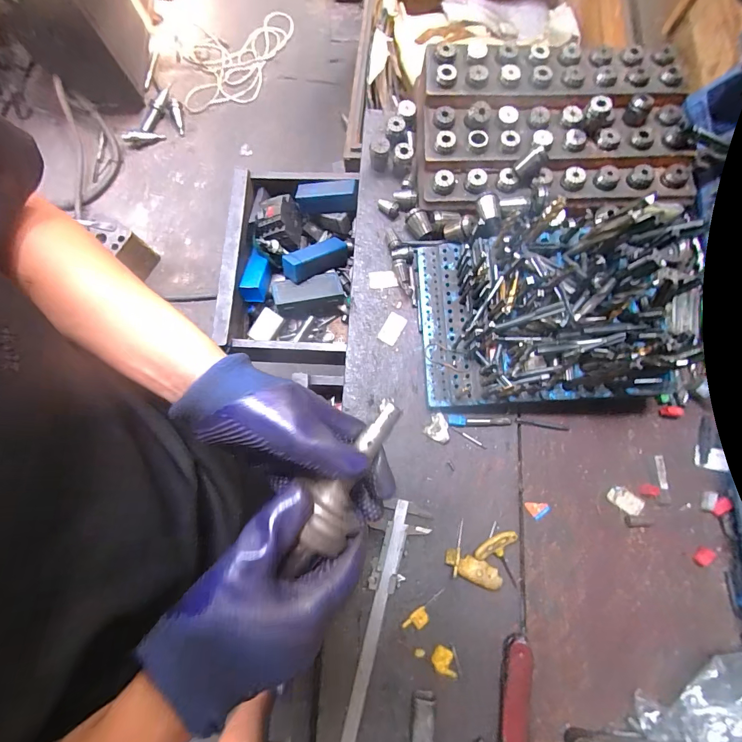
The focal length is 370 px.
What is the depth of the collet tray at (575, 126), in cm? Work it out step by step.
Edge pixels: (416, 140), (686, 136)
True span ≈ 39.3 cm
Span in the image = sqrt((686 - 416)^2 + (140 - 136)^2) = 270 px
Distance from the camera = focal length * true span / span in the image = 370 * 39.3 / 270 = 53.9 cm
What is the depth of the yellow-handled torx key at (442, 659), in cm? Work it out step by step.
Edge pixels: (443, 645), (443, 676)
True span ≈ 3.7 cm
Span in the image = 676 - 645 = 31 px
Distance from the camera = focal length * true span / span in the image = 370 * 3.7 / 31 = 44.2 cm
